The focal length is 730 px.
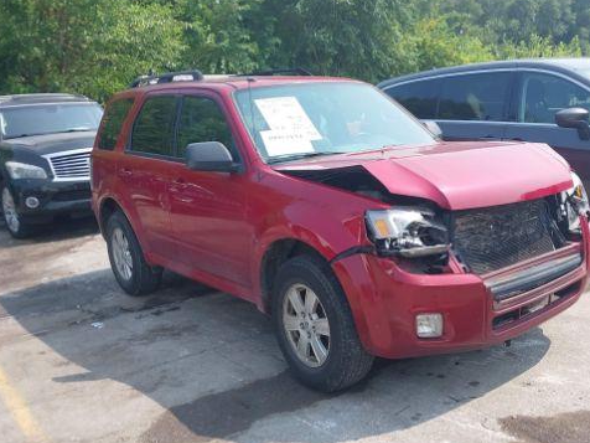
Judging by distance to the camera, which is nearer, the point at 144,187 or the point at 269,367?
the point at 269,367

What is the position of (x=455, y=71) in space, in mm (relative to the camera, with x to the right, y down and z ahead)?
(1797, -1677, 8104)

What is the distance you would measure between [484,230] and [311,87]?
1.97 meters

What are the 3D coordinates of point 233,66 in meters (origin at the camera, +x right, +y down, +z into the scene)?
(-1.68, -4.27, 20.30)

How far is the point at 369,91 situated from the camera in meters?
5.78

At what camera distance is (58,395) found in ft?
15.3

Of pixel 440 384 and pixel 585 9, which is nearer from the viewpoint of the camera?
pixel 440 384

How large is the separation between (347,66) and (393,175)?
67.0 feet

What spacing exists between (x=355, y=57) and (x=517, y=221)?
65.2 feet

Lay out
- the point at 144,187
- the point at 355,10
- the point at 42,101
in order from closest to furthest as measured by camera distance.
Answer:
the point at 144,187 < the point at 42,101 < the point at 355,10

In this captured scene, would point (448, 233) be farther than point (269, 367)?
No

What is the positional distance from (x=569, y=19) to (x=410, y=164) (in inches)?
2223

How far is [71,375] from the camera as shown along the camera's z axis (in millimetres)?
4980

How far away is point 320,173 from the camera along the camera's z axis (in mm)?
4234

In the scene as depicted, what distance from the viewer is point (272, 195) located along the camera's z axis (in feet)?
14.7

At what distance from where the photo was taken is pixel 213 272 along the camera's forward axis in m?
5.32

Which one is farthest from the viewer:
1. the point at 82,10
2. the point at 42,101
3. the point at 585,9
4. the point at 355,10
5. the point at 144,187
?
the point at 585,9

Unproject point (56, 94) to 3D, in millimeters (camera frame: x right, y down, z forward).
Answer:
(-3815, -2021, 11914)

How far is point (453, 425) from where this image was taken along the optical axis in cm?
377

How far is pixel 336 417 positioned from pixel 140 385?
55.6 inches

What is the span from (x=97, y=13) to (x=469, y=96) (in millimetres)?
9519

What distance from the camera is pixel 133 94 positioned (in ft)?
21.3

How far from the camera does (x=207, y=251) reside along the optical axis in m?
5.31
